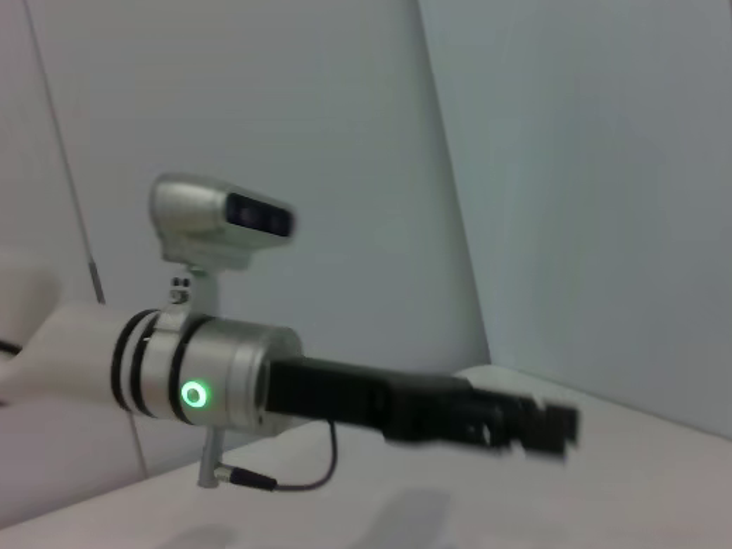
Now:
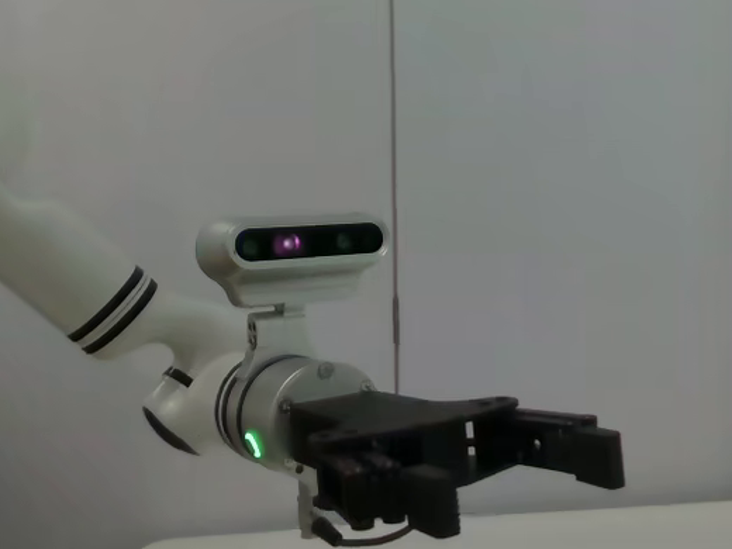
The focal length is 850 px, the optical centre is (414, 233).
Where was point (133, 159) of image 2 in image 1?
out of view
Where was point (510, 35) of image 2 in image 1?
out of view
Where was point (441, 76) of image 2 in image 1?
[89, 26]
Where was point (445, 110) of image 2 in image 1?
[103, 62]
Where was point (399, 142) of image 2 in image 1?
[58, 104]
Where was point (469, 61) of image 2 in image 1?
[116, 6]
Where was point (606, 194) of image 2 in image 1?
[290, 120]
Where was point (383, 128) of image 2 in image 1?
[36, 92]
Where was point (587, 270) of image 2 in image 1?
[288, 197]
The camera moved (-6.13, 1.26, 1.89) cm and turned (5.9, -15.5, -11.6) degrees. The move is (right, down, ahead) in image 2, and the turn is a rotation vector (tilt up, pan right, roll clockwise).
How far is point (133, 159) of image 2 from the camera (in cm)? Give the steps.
Same point in image 1: out of view, so can't triangulate
Depth: about 73.1 cm
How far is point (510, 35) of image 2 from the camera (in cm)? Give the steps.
Same point in image 1: out of view, so can't triangulate
Depth: about 77.8 cm
